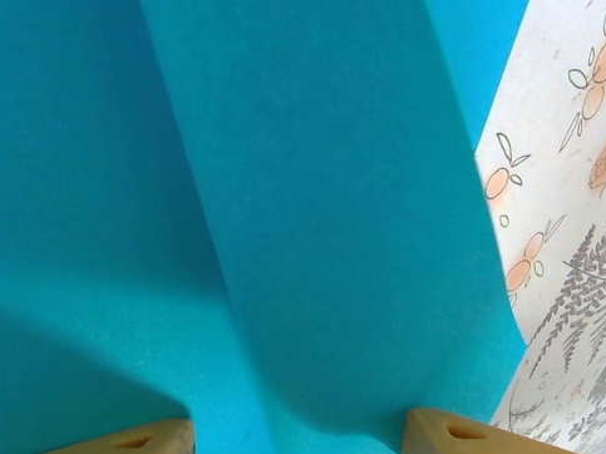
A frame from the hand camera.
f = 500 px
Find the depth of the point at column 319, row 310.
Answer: about 3.2 inches
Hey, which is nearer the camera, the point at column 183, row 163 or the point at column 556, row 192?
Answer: the point at column 183, row 163
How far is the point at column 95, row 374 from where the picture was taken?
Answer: about 2.8 inches
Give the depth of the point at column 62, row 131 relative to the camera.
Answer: about 2.2 inches
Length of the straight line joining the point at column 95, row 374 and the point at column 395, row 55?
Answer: about 2.5 inches
